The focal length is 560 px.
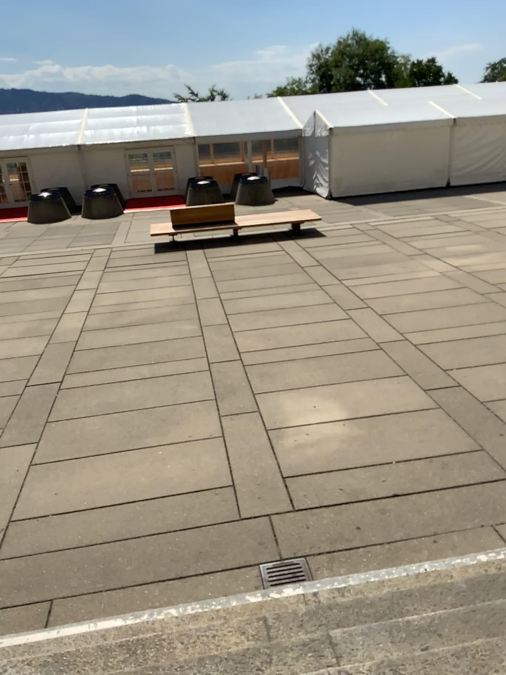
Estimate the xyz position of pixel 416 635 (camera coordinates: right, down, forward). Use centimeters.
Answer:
(72, 134, 245)

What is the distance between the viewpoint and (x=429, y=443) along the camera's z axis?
4617 mm

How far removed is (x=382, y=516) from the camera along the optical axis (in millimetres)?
3896

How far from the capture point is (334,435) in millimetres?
4902

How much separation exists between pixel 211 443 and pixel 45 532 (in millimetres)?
1560

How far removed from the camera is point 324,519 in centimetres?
391

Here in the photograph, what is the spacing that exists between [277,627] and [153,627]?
67cm

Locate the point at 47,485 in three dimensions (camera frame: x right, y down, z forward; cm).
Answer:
(-166, 126, 451)

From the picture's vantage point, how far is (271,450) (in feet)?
15.6

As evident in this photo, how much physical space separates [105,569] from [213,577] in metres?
0.72

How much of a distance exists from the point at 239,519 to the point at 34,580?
1388mm

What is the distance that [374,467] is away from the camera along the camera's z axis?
444 cm

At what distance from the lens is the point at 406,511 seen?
392cm

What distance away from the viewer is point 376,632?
2.55 m

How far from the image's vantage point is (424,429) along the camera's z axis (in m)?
4.80

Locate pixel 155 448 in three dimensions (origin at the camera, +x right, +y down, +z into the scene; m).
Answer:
(-0.86, 1.05, 4.94)
